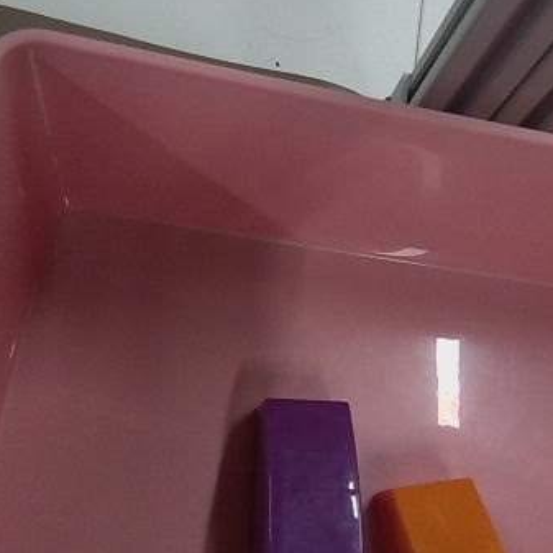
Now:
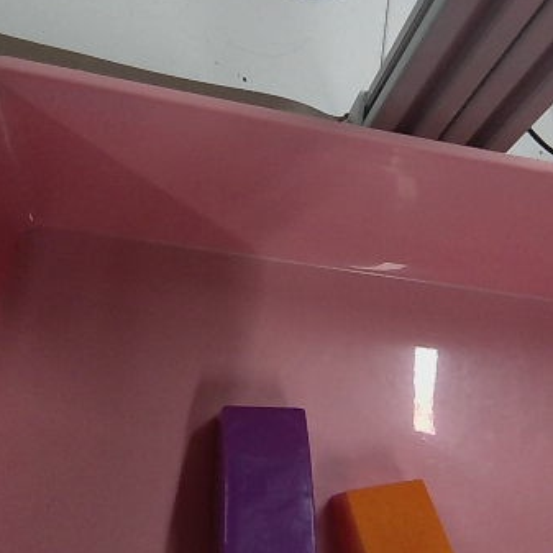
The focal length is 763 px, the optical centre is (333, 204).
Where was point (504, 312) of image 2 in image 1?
[552, 305]
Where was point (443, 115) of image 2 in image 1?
[494, 98]
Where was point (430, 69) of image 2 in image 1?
[483, 48]
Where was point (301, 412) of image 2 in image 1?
[345, 406]
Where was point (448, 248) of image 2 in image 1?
[497, 237]
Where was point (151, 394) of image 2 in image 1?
[189, 385]
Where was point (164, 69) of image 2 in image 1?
[196, 53]
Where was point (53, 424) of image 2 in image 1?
[88, 414]
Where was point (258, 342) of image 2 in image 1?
[298, 332]
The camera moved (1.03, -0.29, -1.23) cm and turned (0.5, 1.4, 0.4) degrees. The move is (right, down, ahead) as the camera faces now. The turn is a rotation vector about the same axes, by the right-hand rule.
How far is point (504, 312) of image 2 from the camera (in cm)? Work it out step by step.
Same point in image 1: (552, 305)
Lens distortion: small
With the camera's turn undone = (552, 305) rotated by (-0.5, -1.4, -0.4) degrees = (533, 310)
Shift in x = 533 - 504 = 29 px
Pixels from centre = 533 - 333 = 200 px
Depth = (focal length × move right - pixels from centre × move ahead) / shift = (763 × 1.03 - 200 × (-1.23)) / 29 = (785.89 - (-246)) / 29 = 1031.89 / 29 = 35.6 cm
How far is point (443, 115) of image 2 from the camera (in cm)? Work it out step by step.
Same point in image 1: (494, 98)
Lens distortion: small
With the camera's turn undone = (494, 98) rotated by (-0.5, -1.4, -0.4) degrees = (474, 104)
Shift in x = 474 - 443 = 31 px
Pixels from centre = 474 - 333 = 141 px
Depth = (focal length × move right - pixels from centre × move ahead) / shift = (763 × 1.03 - 141 × (-1.23)) / 31 = (785.89 - (-173.43)) / 31 = 959.32 / 31 = 30.9 cm
